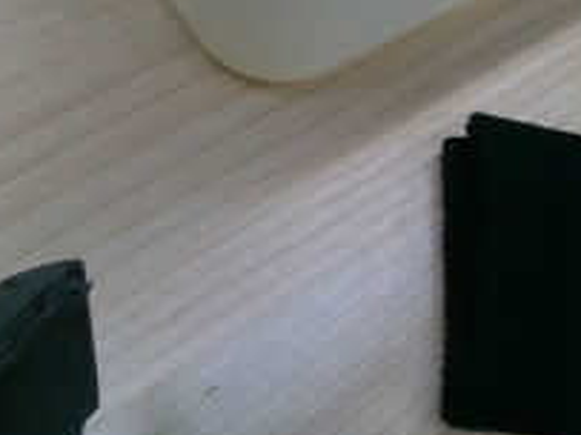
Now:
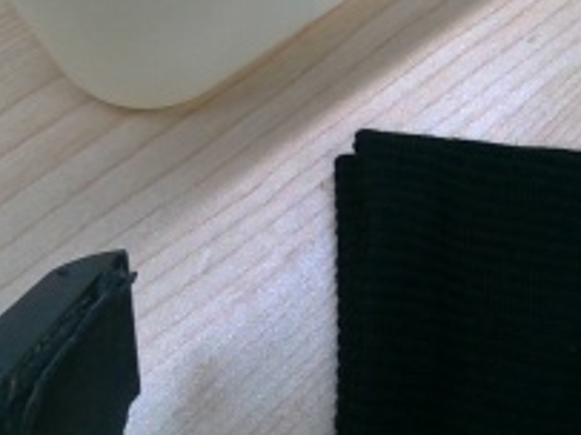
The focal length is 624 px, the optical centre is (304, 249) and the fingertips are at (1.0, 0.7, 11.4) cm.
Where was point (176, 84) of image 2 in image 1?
[304, 59]
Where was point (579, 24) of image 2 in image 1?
out of view
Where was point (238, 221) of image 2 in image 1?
[352, 189]
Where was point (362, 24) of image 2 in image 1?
[462, 33]
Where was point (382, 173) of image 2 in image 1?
[497, 148]
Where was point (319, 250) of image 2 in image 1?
[425, 220]
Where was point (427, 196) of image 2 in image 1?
[530, 177]
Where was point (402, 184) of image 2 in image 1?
[515, 159]
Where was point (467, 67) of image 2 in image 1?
[555, 78]
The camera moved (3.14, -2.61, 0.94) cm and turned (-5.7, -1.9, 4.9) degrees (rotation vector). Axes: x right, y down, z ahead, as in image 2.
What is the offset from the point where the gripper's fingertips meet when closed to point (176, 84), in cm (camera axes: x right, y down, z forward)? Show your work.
Same point in image 1: (304, 59)
Lens distortion: small
Without the rotation = (304, 59) rotated by (5.7, 1.9, -4.9) degrees = (306, -11)
Shift in x = 306 - 176 = 130 px
Pixels from centre = 306 - 304 = 2 px
Depth = (focal length · move right - pixels from centre · move ahead) / shift = (624 · 3.14 - 2 · 0.94) / 130 = (1959.36 - 1.88) / 130 = 1957.48 / 130 = 15.1 cm
Right of the camera = (x - centre x) · depth / focal length = (176 - 304) · 15.1 / 624 = -3.1 cm
Down from the camera = (y - centre y) · depth / focal length = (84 - 249) · 15.1 / 624 = -4.0 cm
Offset = (right, down, depth) - fingertips = (-3.1, -4.0, 15.1) - (1.0, 0.7, 11.4) = (-4.1, -4.7, 3.7) cm
Between the fingers? no
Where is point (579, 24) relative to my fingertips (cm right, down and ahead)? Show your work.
Same point in image 1: out of view, so can't triangulate
Depth by eye ≈ 16.8 cm
Right of the camera = (x - centre x) · depth / focal length = (579 - 304) · 16.8 / 624 = 7.4 cm
Down from the camera = (y - centre y) · depth / focal length = (24 - 249) · 16.8 / 624 = -6.1 cm
Offset = (right, down, depth) - fingertips = (7.4, -6.1, 16.8) - (1.0, 0.7, 11.4) = (6.4, -6.8, 5.4) cm
Between the fingers? no
